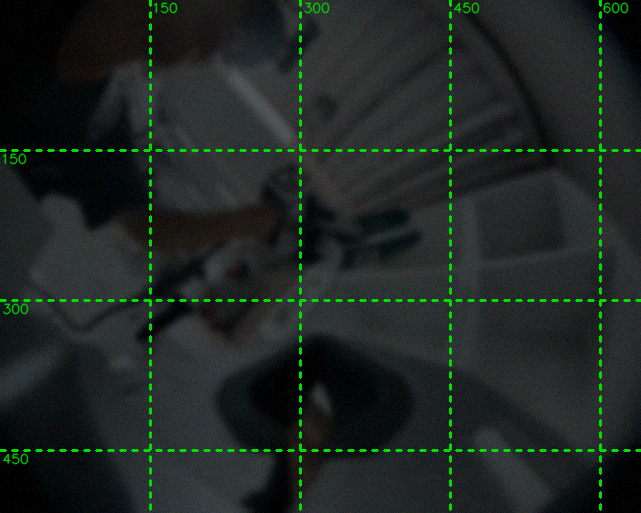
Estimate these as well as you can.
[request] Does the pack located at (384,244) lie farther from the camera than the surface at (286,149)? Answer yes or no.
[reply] no
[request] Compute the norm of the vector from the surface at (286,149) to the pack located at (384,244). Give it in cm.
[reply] 183.8
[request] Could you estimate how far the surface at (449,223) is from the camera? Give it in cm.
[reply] 47.2
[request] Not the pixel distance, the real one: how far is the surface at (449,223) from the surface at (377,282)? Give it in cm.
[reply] 34.6
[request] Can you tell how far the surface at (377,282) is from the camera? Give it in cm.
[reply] 44.6
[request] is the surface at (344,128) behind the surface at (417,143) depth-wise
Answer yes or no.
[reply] yes
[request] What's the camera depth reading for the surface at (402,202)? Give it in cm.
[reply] 122.7
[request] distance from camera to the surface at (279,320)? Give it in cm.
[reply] 61.5
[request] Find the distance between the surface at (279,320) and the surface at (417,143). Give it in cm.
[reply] 165.0
